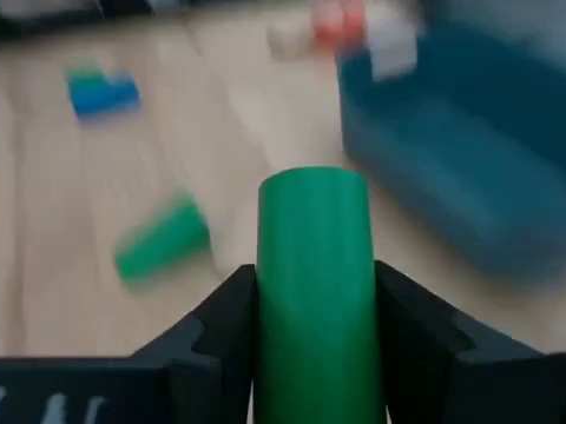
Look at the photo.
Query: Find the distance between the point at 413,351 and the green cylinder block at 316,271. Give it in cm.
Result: 2.4 centimeters
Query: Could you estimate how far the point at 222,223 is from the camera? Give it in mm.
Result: 264 millimeters
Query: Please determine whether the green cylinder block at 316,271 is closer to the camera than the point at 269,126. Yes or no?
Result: Yes
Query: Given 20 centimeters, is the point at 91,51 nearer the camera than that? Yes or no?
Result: No
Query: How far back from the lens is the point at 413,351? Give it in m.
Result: 0.072 meters
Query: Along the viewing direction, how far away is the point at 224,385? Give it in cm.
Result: 6.1 centimeters
